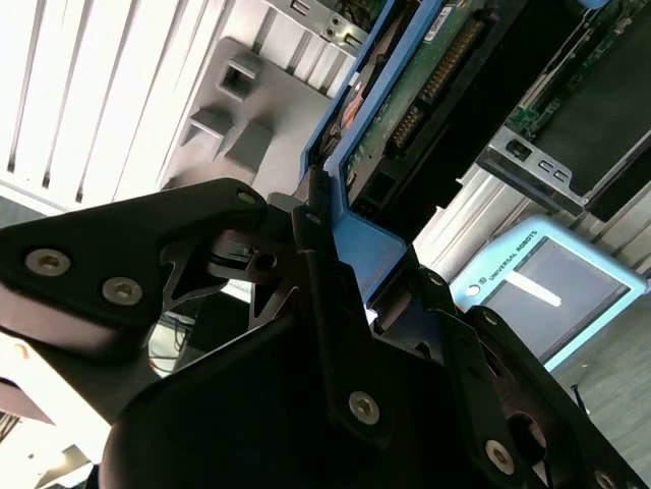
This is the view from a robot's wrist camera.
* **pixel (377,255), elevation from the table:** 13 inches
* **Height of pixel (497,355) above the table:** 14 inches
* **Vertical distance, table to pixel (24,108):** 0 inches
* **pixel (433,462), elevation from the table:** 16 inches
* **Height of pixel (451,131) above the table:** 13 inches
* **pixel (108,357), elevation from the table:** 16 inches
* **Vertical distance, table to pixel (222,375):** 16 inches
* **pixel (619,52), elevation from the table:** 1 inch
